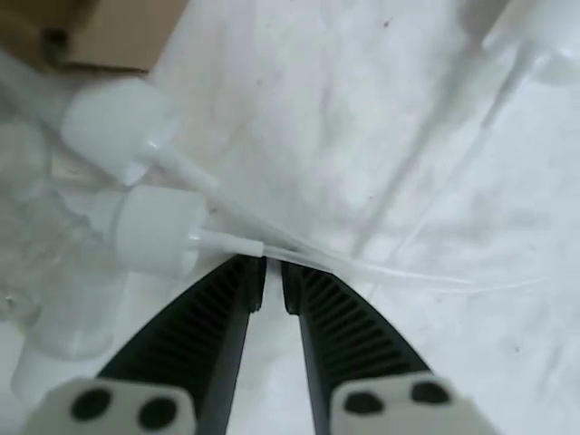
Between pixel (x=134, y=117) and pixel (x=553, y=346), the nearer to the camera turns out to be pixel (x=134, y=117).
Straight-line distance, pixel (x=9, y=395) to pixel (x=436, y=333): 148 millimetres.
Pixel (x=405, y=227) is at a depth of 128 millimetres.
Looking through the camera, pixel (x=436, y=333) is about 141 millimetres away.
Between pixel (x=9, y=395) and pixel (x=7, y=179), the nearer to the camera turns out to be pixel (x=7, y=179).
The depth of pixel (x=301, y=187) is 123 millimetres.
